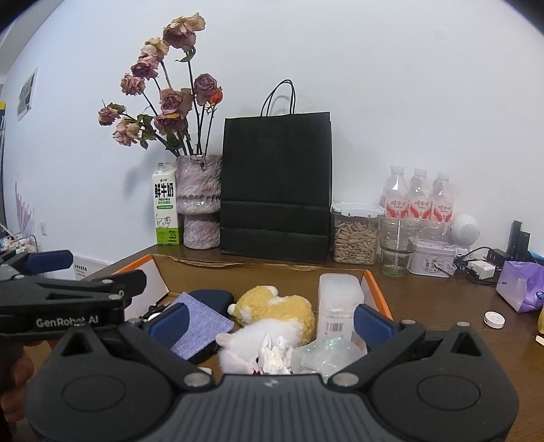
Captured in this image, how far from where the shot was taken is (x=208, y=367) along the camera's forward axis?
0.778ft

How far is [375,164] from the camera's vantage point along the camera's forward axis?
57.7cm

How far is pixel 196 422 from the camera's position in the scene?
40mm

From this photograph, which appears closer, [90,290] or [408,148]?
[90,290]

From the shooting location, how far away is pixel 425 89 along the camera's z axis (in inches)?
18.77

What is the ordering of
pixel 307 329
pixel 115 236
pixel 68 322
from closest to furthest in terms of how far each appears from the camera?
pixel 68 322 → pixel 307 329 → pixel 115 236

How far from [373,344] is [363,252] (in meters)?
0.459

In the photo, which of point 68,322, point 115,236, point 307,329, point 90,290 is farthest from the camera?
point 115,236

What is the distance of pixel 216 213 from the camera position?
0.646 metres

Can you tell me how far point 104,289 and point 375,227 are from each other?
511 mm

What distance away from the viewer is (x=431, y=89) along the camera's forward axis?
0.470 meters

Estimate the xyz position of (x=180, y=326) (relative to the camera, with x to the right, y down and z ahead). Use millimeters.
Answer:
(-46, 40, 115)

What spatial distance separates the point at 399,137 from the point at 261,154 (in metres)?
0.352

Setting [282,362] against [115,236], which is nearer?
[282,362]

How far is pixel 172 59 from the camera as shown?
24.92 inches

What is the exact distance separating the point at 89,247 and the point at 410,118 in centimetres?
134.9

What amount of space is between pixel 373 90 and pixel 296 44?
24.8cm

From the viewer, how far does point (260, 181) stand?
56.0cm

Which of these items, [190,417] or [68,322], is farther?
[68,322]

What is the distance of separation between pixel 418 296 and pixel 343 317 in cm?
25.9

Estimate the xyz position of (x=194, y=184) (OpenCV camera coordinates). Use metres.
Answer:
(-0.194, -0.151, 0.593)

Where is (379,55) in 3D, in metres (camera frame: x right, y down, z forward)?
(0.281, -0.500, 0.484)

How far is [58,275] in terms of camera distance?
3.794 feet
